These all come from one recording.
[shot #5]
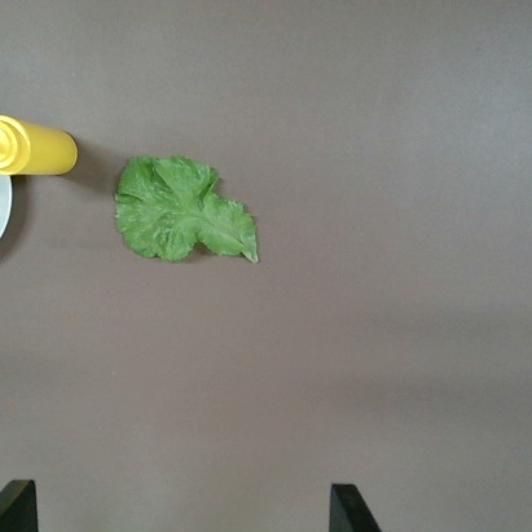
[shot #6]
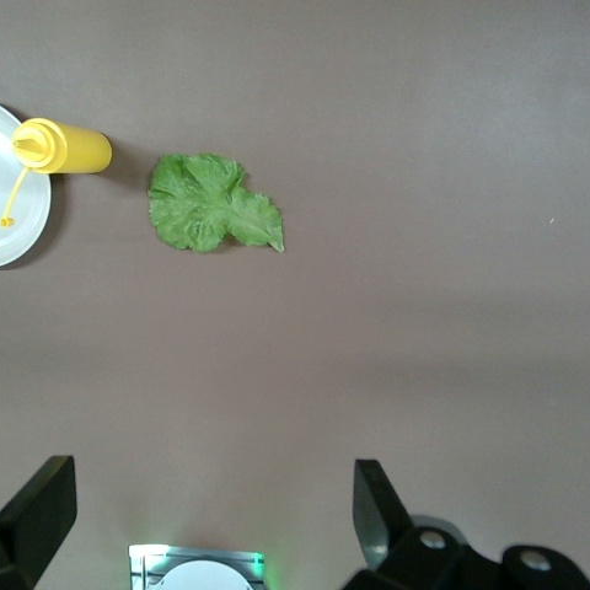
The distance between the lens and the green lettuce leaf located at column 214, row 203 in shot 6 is 548 mm.
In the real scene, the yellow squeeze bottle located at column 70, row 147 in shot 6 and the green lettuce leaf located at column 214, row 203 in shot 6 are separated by 172 mm, point to point.
